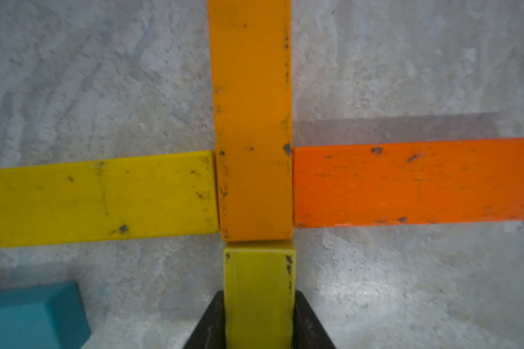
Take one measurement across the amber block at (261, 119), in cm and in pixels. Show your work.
Physical span ≈ 2.7 cm
Edge pixels: (214, 120), (291, 119)
Span in the image = √((291 - 214)² + (120 - 119)²) = 77 px
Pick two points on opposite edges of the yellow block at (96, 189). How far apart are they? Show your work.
Physical span ≈ 2.8 cm
Edge pixels: (94, 161), (101, 240)
Span in the image = √((101 - 94)² + (240 - 161)²) = 79 px
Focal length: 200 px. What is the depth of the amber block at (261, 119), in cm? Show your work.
Distance = focal length × physical span / span in the image = 200 × 2.7 / 77 = 7.0 cm
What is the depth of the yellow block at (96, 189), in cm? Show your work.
Distance = focal length × physical span / span in the image = 200 × 2.8 / 79 = 7.1 cm
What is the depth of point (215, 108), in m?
0.071
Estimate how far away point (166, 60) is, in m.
0.082
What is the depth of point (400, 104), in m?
0.083
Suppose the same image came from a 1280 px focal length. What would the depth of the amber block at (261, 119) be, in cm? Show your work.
Distance = focal length × physical span / span in the image = 1280 × 2.7 / 77 = 44.9 cm
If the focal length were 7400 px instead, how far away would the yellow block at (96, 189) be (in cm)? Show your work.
Distance = focal length × physical span / span in the image = 7400 × 2.8 / 79 = 262.3 cm
